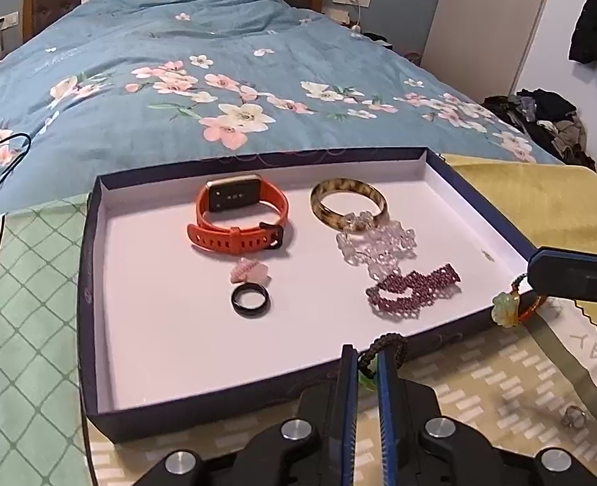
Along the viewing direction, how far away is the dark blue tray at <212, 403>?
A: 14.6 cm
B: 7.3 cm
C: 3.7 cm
A
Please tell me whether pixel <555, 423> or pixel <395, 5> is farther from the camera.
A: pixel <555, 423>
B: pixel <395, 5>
B
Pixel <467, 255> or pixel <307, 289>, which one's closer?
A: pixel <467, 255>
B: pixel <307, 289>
B
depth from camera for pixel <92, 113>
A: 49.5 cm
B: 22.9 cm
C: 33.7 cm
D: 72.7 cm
A
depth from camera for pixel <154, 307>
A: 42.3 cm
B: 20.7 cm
B
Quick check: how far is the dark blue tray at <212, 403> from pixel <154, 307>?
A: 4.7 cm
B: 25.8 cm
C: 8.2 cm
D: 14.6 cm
C
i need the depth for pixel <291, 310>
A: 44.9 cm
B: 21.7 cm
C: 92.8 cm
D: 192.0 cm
B
